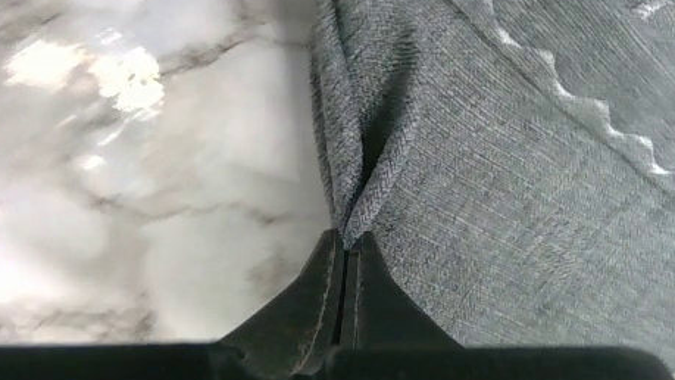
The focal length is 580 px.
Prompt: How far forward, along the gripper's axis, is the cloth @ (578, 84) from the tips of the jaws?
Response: Around 4 centimeters.

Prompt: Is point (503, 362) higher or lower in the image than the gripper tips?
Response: Lower.

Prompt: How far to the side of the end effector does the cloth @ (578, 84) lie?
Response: Right by 6 centimeters.

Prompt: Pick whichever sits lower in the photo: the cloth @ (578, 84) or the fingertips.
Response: The fingertips.

